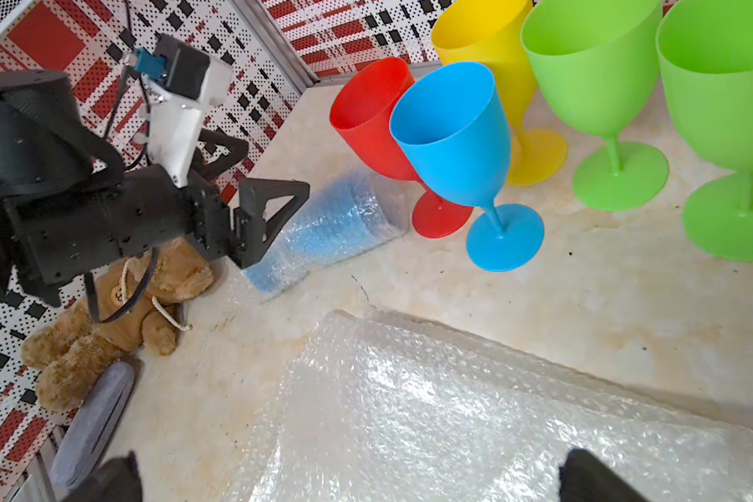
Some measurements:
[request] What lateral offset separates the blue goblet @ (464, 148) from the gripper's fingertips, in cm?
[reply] 8.4cm right, approximately.
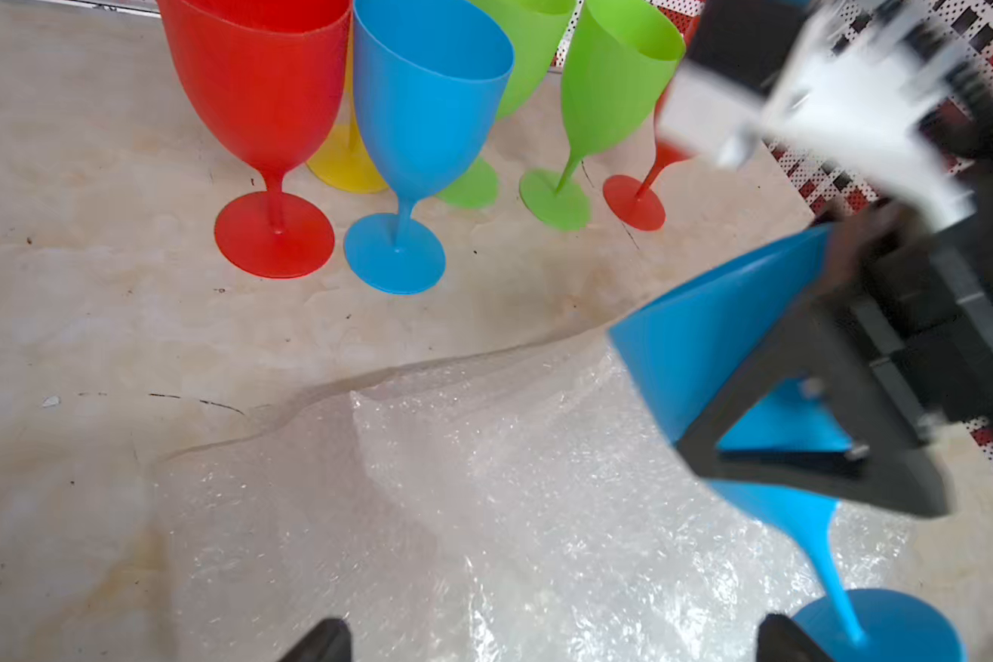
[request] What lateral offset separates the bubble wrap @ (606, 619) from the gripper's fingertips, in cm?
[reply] 3.3cm right, approximately.
